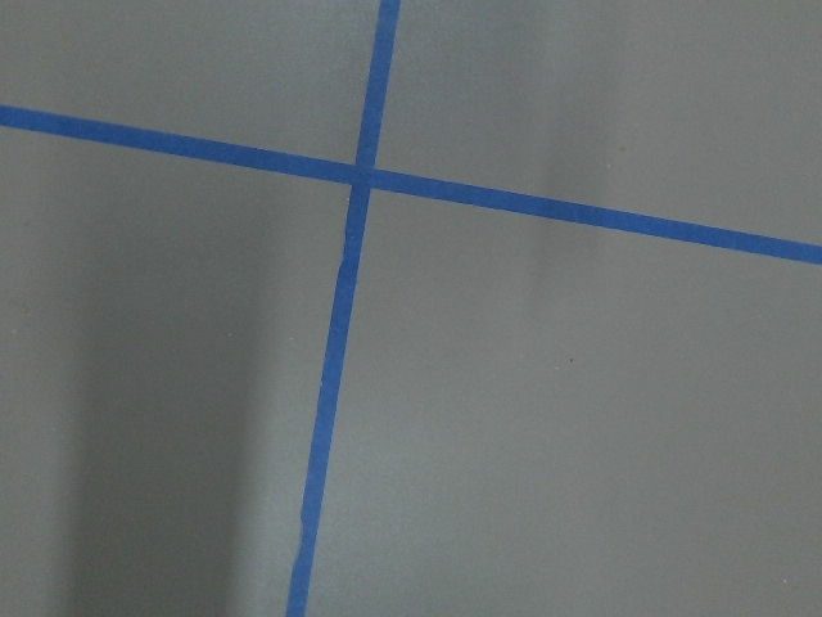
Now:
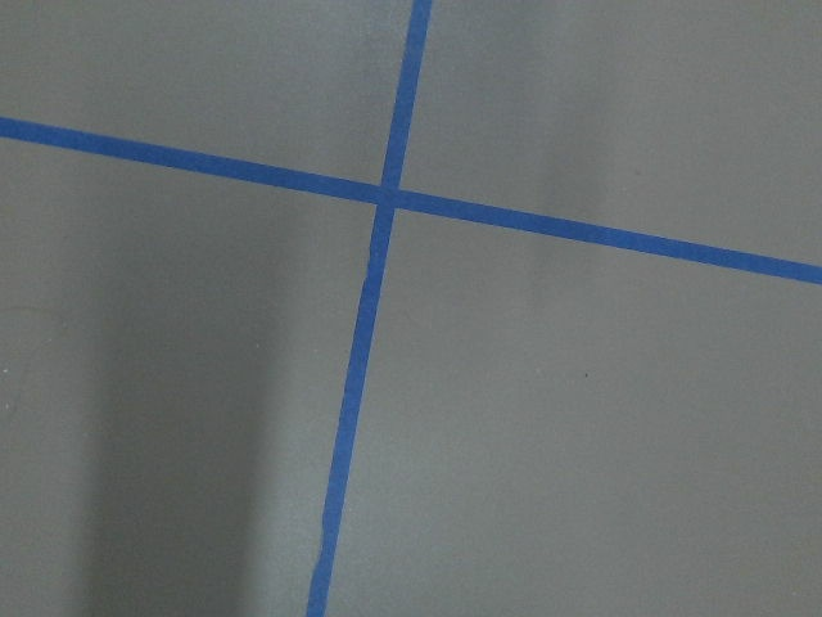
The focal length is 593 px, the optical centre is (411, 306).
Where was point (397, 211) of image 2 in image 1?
[373, 191]
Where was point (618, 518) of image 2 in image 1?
[608, 507]
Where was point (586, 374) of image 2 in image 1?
[573, 359]
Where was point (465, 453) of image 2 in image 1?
[448, 442]
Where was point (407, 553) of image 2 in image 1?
[390, 545]
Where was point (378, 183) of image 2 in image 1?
[352, 162]
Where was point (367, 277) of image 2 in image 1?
[343, 260]
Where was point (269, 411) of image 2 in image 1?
[243, 402]
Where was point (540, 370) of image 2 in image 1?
[525, 356]
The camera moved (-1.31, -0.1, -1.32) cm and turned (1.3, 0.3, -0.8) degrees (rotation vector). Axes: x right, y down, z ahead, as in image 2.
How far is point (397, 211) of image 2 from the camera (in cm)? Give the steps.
In image 1: (373, 191)
Lens distortion: small
With the camera's turn undone = (373, 191) rotated by (-1.3, -0.3, 0.8) degrees = (372, 204)
Parallax in x = 372 - 397 = -25 px
Pixels from centre = 372 - 411 = -39 px
Depth = (focal length × move right - pixels from centre × move ahead) / parallax = (593 × (-1.31) - (-39) × (-1.32)) / (-25) = (-776.83 - 51.48) / (-25) = -828.31 / (-25) = 33.1 cm
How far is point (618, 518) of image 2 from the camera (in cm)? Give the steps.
In image 1: (608, 507)
Lens distortion: small
With the camera's turn undone = (608, 507) rotated by (-1.3, -0.3, 0.8) degrees = (603, 524)
Parallax in x = 603 - 618 = -15 px
Pixels from centre = 603 - 411 = 192 px
Depth = (focal length × move right - pixels from centre × move ahead) / parallax = (593 × (-1.31) - 192 × (-1.32)) / (-15) = (-776.83 - (-253.44)) / (-15) = -523.39 / (-15) = 34.9 cm
